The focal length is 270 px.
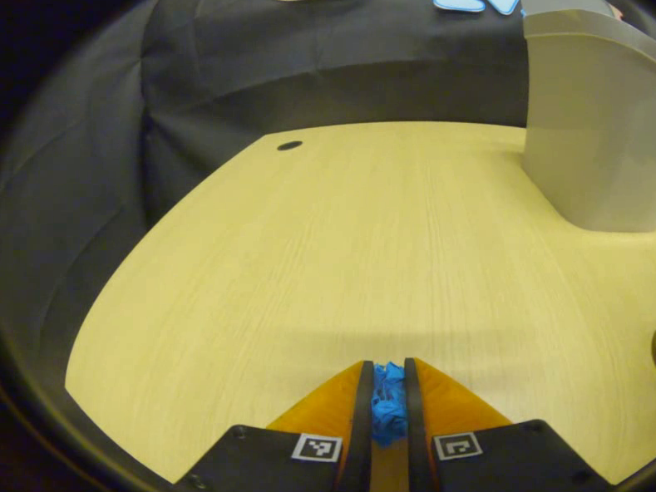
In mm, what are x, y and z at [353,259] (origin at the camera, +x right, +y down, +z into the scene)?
(23, 14, 238)

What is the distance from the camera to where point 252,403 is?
0.493 feet

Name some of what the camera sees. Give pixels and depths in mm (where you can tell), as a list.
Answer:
- bin [606, 145]
- desk [352, 252]: 246 mm
- blue crumpled paper [388, 404]

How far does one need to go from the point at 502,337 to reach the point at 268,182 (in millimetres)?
392

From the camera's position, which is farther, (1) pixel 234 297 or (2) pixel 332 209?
(2) pixel 332 209

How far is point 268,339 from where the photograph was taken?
19.1 centimetres

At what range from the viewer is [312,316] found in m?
0.200

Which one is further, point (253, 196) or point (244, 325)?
point (253, 196)

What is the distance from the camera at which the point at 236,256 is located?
27.9cm

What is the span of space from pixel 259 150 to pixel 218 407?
577mm

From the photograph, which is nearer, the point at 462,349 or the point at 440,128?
the point at 462,349

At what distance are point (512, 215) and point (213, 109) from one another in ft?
2.867

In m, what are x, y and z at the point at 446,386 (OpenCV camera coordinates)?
(0.051, 0.074, 0.097)

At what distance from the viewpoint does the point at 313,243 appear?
0.876ft

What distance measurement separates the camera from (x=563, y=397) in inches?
3.60

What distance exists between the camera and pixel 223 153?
822mm

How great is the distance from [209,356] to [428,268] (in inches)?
8.00

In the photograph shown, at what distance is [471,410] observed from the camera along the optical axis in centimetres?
7.4
